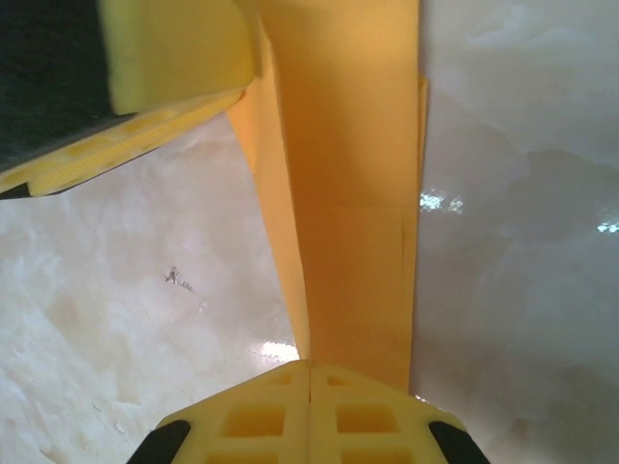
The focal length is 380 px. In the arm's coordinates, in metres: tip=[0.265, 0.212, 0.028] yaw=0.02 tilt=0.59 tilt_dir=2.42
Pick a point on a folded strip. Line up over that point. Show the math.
Folded strip: at (353, 193)
Going straight down, the gripper lands at: (335, 358)
Gap right in the image ≈ 0.005 m
Gap up in the image ≈ 0.046 m
Image right, in the arm's axes = (cos(yaw), sin(yaw)) = (cos(0.02), sin(0.02)) = (1.000, 0.020)
Image up, in the arm's axes = (-sin(yaw), cos(yaw)) = (-0.020, 1.000)
Move = gap right × image right + gap up × image up = 0.005 × (1.000, 0.020) + 0.046 × (-0.020, 1.000) = (0.004, 0.046) m
Target = tip + move = (0.265, 0.212) + (0.004, 0.046) = (0.269, 0.258) m
Distance to move = √(0.004² + 0.046²) = 0.046 m
Lined up before moving (within 0.02 m)? 0.046 ≥ 0.02, so no
